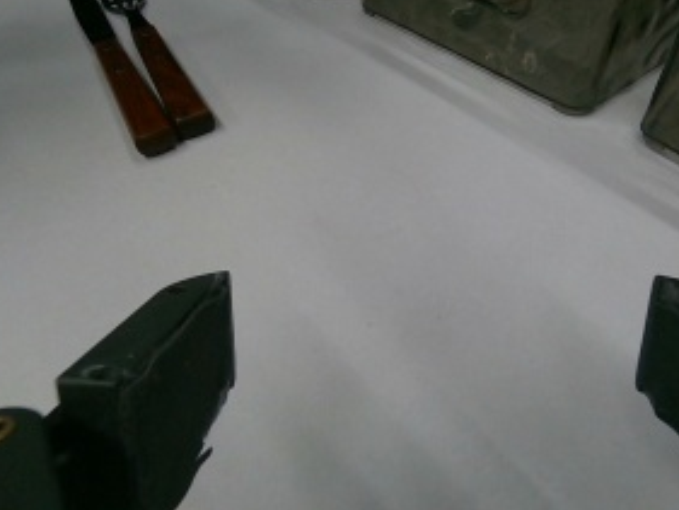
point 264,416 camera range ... 0.140 m.
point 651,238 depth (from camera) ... 0.164 m.
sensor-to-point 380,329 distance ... 0.153 m.
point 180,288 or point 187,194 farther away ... Point 187,194.
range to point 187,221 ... 0.193 m.
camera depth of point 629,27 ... 0.191 m.
